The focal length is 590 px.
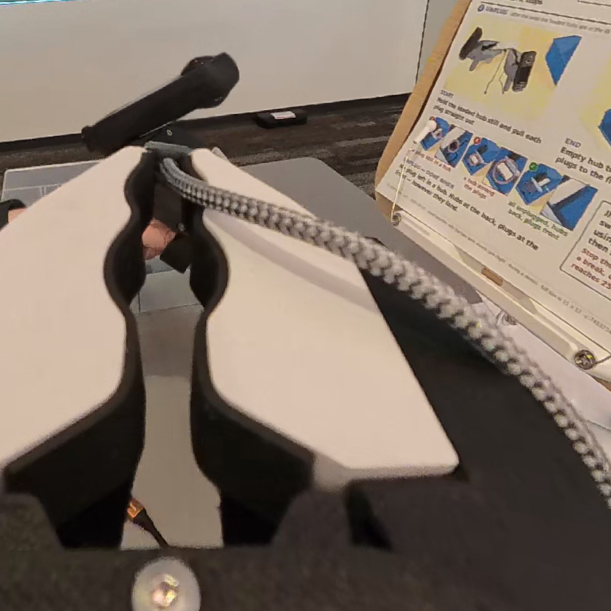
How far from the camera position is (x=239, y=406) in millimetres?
75

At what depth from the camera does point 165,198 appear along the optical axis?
37.6 cm

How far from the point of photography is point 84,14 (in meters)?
2.528

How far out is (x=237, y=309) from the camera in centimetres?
8.6

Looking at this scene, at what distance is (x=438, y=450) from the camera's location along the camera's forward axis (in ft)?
0.248
